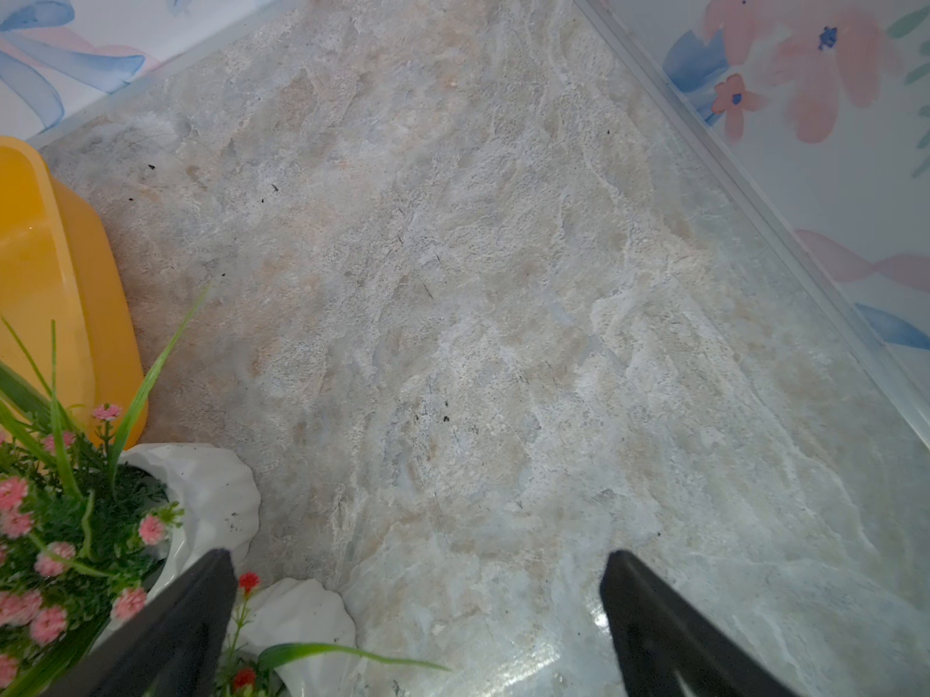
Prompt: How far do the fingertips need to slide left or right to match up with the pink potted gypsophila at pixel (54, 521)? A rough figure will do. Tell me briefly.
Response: Should be 16 cm left.

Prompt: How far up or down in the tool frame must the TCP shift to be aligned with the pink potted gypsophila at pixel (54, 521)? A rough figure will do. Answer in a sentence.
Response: Move 5 cm down.

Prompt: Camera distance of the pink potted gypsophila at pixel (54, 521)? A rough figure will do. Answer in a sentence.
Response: It's about 17 cm away.

